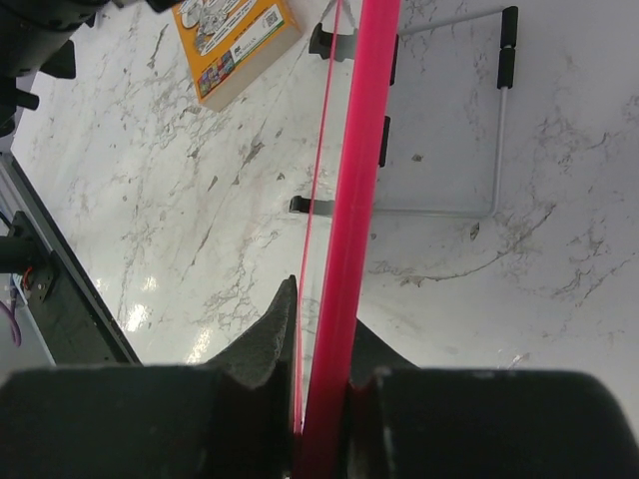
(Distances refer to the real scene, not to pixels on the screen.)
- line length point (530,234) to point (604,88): 10.3cm
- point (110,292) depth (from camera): 54.2cm
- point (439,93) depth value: 30.9cm
